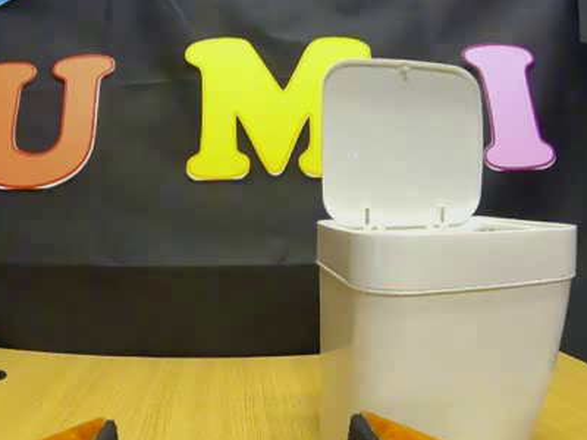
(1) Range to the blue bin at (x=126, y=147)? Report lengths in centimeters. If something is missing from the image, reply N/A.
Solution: N/A
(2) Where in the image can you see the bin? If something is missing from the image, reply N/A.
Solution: (x=440, y=338)
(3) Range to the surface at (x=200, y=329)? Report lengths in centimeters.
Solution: 79.3 centimeters or so.
